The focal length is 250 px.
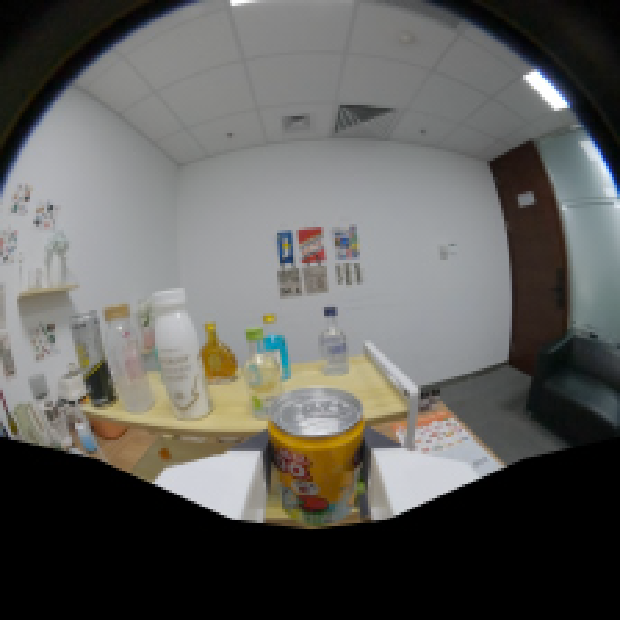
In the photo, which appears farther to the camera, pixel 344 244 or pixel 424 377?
pixel 424 377

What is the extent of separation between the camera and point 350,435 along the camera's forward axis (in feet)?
0.33

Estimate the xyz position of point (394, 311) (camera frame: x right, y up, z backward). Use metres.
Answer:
(0.758, 0.003, -2.090)

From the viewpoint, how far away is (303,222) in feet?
6.48

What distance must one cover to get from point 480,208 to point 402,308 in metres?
1.53

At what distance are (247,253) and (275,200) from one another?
52.5 centimetres

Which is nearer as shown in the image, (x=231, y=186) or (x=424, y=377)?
(x=231, y=186)

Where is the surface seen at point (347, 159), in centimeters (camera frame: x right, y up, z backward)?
(34.7, 142.4, -191.2)

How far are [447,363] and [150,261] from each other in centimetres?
286.3

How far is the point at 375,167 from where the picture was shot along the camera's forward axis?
1926mm

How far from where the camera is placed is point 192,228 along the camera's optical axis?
1.95m

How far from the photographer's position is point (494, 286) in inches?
82.70

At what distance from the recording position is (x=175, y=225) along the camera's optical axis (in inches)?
75.56

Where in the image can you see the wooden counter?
[311,386]

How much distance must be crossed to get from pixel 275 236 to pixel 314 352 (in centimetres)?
106.5

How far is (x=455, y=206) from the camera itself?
6.507ft

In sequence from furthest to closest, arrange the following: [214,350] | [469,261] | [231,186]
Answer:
1. [469,261]
2. [231,186]
3. [214,350]

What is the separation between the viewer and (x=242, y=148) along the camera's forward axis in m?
1.85

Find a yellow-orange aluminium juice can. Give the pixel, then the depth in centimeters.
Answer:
(316, 455), 9.3 centimeters
